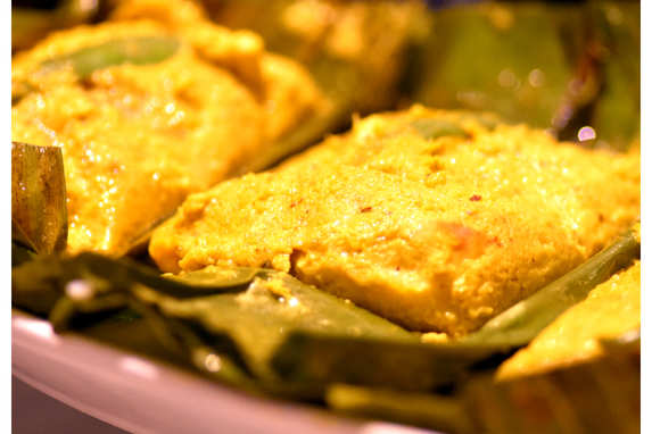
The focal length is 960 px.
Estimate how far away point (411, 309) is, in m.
0.18
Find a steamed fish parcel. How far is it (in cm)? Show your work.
Position in the image: (417, 215)
Endpoints: (154, 235), (638, 201)
Size in the image = sqrt((638 - 154)**2 + (235 - 201)**2) = 485 px
True size ~ 10.0 cm
Distance = focal length * true size / size in the image = 960 * 10.0 / 485 = 19.8 cm
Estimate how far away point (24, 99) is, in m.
0.22
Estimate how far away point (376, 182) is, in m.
0.20
